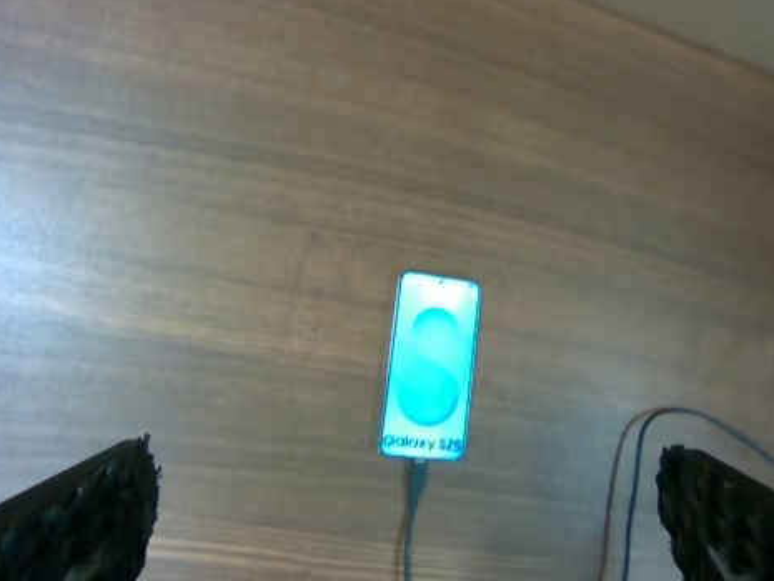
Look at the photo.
- lateral gap from the jaws to the phone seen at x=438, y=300: 1.6 cm right
- TCP approach distance the phone: 31.9 cm
